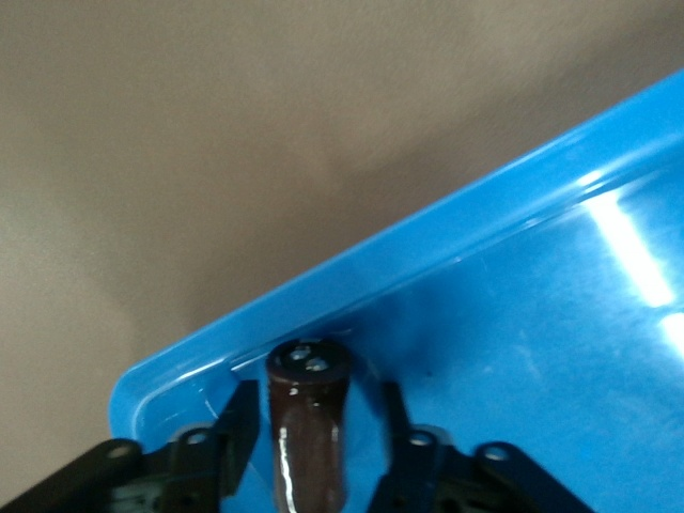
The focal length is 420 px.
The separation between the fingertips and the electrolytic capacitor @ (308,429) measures 0.034 meters.
